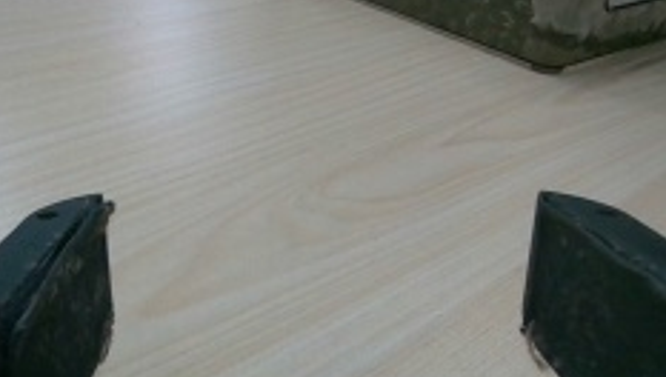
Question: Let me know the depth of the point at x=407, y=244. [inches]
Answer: 8.8 inches

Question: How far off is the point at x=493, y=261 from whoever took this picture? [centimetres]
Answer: 22.1 centimetres

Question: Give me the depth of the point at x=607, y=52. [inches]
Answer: 15.4 inches

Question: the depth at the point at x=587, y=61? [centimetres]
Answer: 39.5 centimetres

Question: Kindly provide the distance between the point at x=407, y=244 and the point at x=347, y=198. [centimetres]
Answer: 3.3 centimetres

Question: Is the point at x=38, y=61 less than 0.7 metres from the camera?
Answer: Yes

